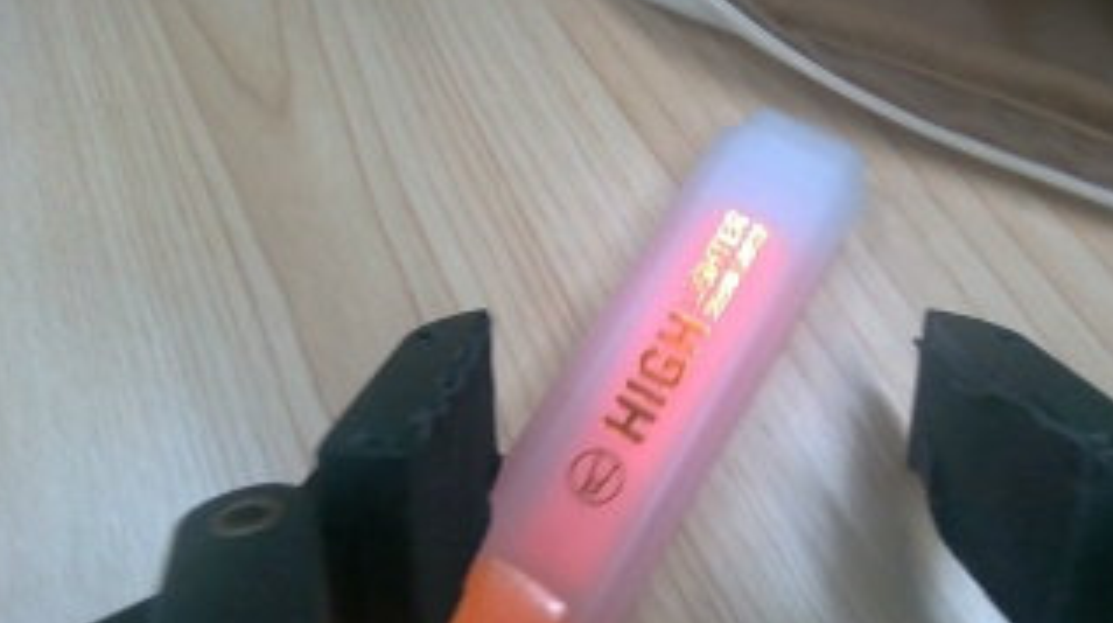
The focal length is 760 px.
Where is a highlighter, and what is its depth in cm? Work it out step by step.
Position in the image: (670, 376)
Endpoints: (543, 402), (688, 500)
Apparent size = sqrt((688 - 543)**2 + (500 - 402)**2) = 175 px
Real size ~ 2.3 cm
Depth = focal length * real size / apparent size = 760 * 2.3 / 175 = 10.0 cm
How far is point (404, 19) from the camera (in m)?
0.146
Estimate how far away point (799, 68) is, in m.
0.127
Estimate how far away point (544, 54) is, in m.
0.142
